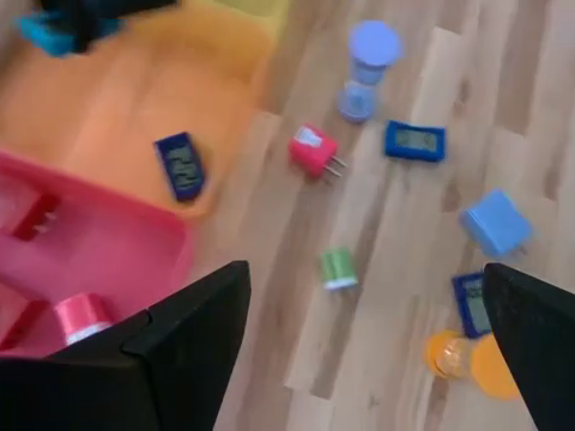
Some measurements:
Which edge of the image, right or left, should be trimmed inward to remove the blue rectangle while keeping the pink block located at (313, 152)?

Right.

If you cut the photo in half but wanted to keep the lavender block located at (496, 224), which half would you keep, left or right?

Right.

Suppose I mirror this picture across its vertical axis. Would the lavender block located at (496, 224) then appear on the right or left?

Left.

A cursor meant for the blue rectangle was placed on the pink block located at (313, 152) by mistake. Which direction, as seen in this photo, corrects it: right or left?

Right.

